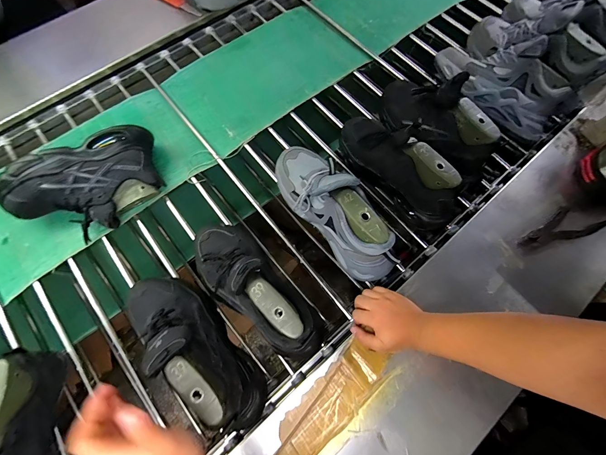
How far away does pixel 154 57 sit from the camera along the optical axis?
0.755m

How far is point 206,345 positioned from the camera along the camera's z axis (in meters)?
0.433

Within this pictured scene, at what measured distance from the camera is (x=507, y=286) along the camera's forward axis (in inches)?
20.33

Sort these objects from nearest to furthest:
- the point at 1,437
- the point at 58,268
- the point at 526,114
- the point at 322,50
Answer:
the point at 1,437 → the point at 58,268 → the point at 526,114 → the point at 322,50

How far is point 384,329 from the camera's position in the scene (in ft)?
1.497

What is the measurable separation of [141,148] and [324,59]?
510 mm

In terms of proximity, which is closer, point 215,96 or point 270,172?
point 270,172

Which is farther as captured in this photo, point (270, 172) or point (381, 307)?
point (270, 172)

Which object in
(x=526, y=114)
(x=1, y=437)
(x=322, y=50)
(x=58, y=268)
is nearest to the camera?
(x=1, y=437)

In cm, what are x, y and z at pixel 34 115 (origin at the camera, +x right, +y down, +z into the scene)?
(-64.7, -27.0, 69.2)

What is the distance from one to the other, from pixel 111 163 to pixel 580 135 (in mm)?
1008

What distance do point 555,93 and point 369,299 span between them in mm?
617

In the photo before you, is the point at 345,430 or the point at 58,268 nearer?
the point at 345,430

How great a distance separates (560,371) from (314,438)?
33.5 centimetres

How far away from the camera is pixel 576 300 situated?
0.662 m

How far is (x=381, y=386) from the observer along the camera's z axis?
0.464 meters

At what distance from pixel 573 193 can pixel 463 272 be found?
1.028 feet

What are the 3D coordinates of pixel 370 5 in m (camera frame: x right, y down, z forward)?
(0.197, -0.648, 0.835)

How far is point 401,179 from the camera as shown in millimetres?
552

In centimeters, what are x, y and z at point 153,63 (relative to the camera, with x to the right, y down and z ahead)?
(-38.9, -42.9, 74.9)

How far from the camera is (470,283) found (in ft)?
1.711

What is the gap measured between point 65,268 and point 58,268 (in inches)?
0.43

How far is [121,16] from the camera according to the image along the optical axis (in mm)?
778
